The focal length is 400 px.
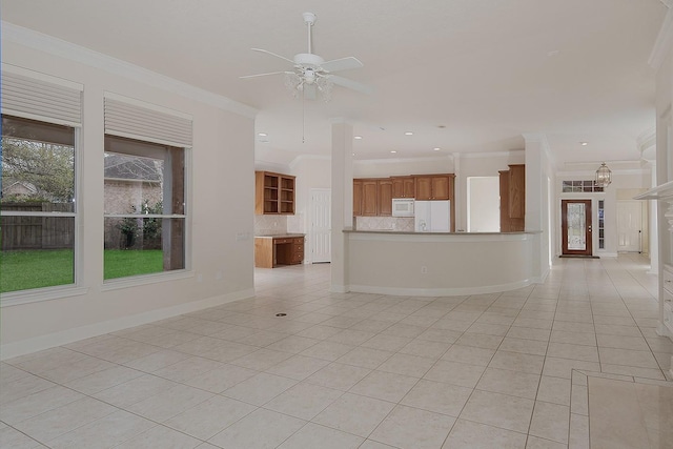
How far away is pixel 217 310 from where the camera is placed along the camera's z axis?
17.4 feet

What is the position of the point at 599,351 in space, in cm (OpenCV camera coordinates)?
(239, 116, 367)

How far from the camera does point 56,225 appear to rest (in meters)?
3.93

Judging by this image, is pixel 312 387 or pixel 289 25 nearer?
pixel 312 387

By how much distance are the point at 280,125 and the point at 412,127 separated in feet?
7.85

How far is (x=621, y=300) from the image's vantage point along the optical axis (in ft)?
19.7

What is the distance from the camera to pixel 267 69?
451 cm

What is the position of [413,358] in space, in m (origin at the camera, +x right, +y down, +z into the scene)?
(0.67, 1.16, 3.49)

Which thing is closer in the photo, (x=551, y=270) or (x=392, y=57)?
(x=392, y=57)

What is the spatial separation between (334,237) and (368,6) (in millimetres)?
4111

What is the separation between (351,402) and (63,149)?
3649 millimetres

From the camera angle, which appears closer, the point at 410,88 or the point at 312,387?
the point at 312,387

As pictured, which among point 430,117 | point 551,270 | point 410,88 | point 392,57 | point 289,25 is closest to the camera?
point 289,25

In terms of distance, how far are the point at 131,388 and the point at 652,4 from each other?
481 cm

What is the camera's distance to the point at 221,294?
570cm

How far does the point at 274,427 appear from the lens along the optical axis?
7.59 feet

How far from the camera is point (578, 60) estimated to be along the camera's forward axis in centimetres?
417

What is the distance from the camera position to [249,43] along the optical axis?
383cm

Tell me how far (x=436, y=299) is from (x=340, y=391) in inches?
143

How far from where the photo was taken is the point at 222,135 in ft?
18.7

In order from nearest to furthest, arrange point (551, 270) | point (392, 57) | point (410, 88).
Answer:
1. point (392, 57)
2. point (410, 88)
3. point (551, 270)

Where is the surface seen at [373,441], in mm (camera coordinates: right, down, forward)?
(200, 1162, 2166)

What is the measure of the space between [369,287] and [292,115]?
3.09m
